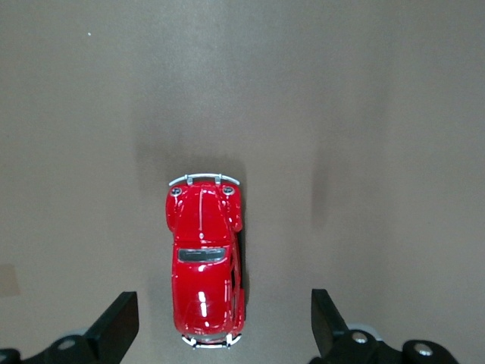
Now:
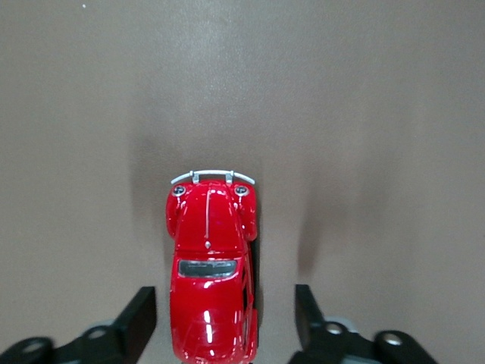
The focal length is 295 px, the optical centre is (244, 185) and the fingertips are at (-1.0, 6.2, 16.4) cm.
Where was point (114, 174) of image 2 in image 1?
[118, 177]
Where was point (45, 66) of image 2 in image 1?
[55, 86]
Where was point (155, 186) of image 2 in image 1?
[155, 187]
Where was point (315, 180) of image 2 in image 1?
[291, 180]
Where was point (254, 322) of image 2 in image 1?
[241, 299]
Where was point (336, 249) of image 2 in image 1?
[311, 238]
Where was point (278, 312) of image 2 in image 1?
[262, 291]
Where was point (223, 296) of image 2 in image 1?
[215, 277]
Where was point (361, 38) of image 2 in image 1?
[326, 60]
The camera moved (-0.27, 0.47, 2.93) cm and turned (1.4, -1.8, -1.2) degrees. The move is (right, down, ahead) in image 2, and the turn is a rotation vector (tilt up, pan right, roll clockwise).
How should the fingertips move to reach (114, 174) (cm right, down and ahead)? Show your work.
Same point in image 1: (118, 177)
Lens distortion: small
Corrected for the turn = (118, 177) rotated by (-1.4, 1.8, 1.2) degrees = (129, 182)
Disparity in x = 129 - 114 = 15 px
Pixels from centre = 129 - 244 = -115 px
Depth = (focal length * move right - pixels from centre * move ahead) / disparity = (295 * (-0.27) - (-115) * 2.93) / 15 = (-79.65 - (-336.95)) / 15 = 257.3 / 15 = 17.2 cm
Right of the camera = (x - centre x) * depth / focal length = (114 - 244) * 17.2 / 295 = -7.6 cm
Down from the camera = (y - centre y) * depth / focal length = (174 - 185) * 17.2 / 295 = -0.6 cm
Offset = (right, down, depth) - fingertips = (-7.6, -0.6, 17.2) - (-1.0, 6.2, 16.4) = (-6.6, -6.8, 0.8) cm
Would the fingertips close on that exact spot? no
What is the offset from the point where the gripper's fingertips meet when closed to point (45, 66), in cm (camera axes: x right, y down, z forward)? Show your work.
Same point in image 1: (55, 86)
Lens distortion: small
Corrected for the turn = (55, 86) rotated by (-1.4, 1.8, 1.2) degrees = (71, 92)
Disparity in x = 71 - 45 = 26 px
Pixels from centre = 71 - 244 = -173 px
Depth = (focal length * move right - pixels from centre * move ahead) / disparity = (295 * (-0.27) - (-173) * 2.93) / 26 = (-79.65 - (-506.89)) / 26 = 427.24 / 26 = 16.4 cm
Right of the camera: about -11.3 cm
Down from the camera: about -6.7 cm
Offset = (right, down, depth) - fingertips = (-11.3, -6.7, 16.4) - (-1.0, 6.2, 16.4) = (-10.3, -12.9, 0.0) cm
Would the fingertips close on that exact spot? no
